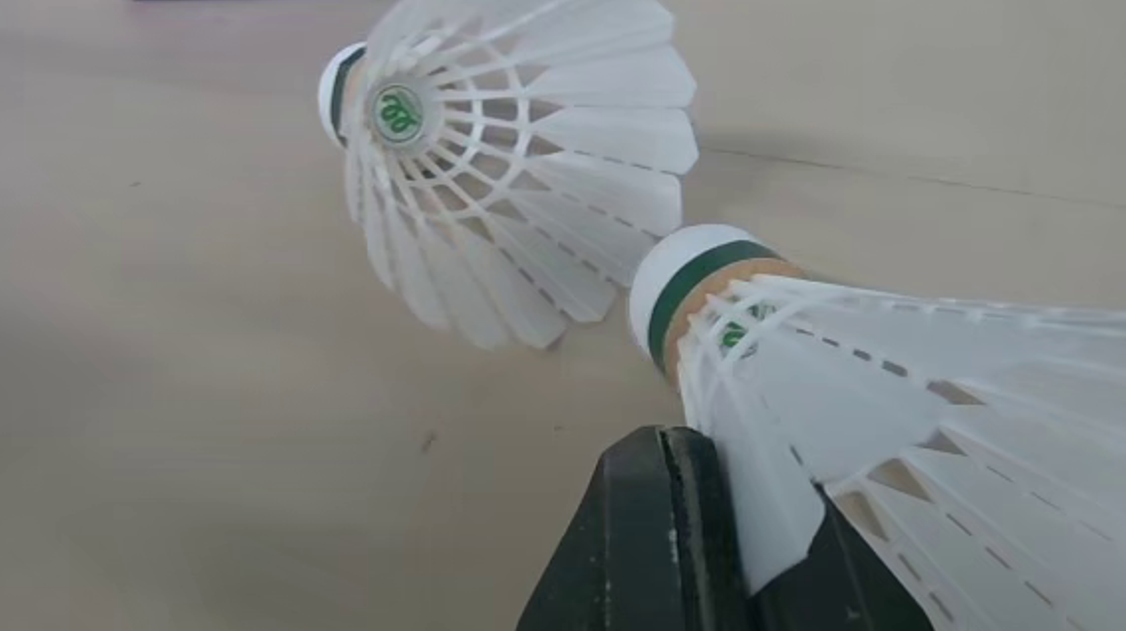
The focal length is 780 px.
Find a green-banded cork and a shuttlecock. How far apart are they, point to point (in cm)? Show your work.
Green-banded cork: at (694, 266), depth ≈ 12.2 cm
Shuttlecock: at (509, 120), depth ≈ 15.2 cm
Gap in the image plane ≈ 4.7 cm
Depth gap = 15.2 - 12.2 = 3.0 cm
Straight-line distance = √(gap in the image plane² + depth gap²) = √(4.7² + 3.0²) = 5.6 cm
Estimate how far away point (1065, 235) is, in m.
0.141
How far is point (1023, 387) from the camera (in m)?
0.097
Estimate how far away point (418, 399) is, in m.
0.129
